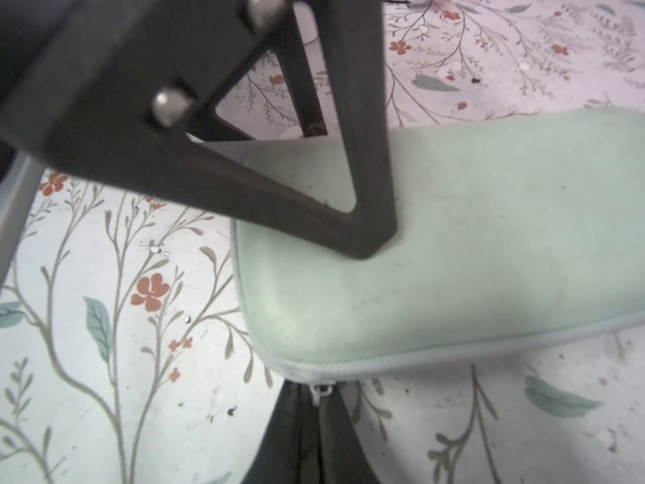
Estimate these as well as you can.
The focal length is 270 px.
Estimate the camera's range to the spot at <82, 220>. Give it in centimetres.
=> 13.3 cm
Camera-to-spot at <467, 239> range? Give it in centimetres.
=> 9.4 cm
How far away from the viewer does the spot at <457, 441> sit? Give it in centimetres.
=> 9.6 cm
Figure out whether the spot at <473, 469> or the spot at <249, 220> is nearer the camera.
=> the spot at <249, 220>
The spot at <457, 441> to the spot at <429, 237>, how far? Give it in centimetres.
=> 6.6 cm
Distance from the spot at <473, 469> to the spot at <249, 220>? Give it in centimetres.
=> 10.5 cm
distance the spot at <82, 220> and the spot at <467, 239>
Give it in centimetres.
=> 17.7 cm
